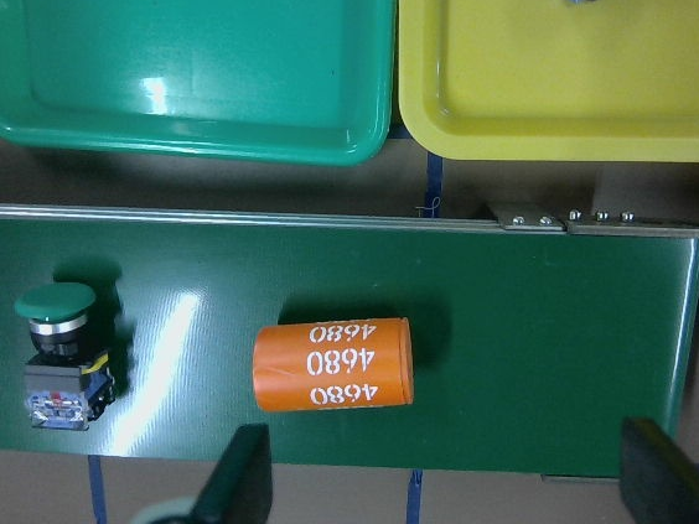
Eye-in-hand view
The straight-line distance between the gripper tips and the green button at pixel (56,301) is 25 centimeters.
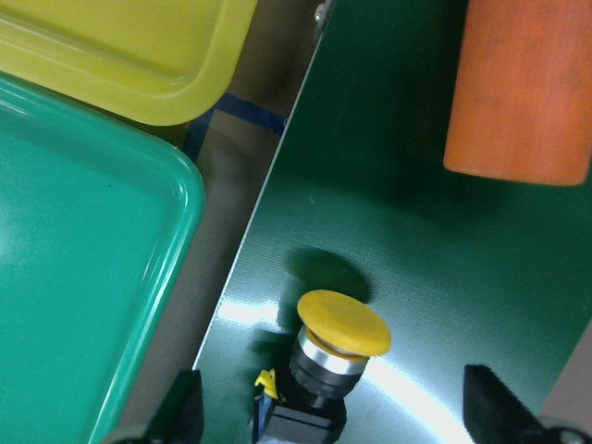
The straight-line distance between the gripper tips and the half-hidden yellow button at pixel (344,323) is 2 centimeters.
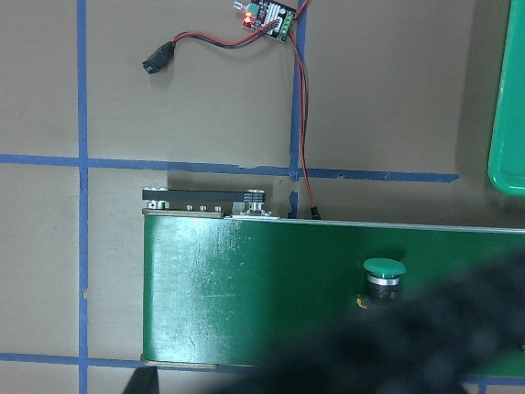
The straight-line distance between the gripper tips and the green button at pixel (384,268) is 27 centimeters.
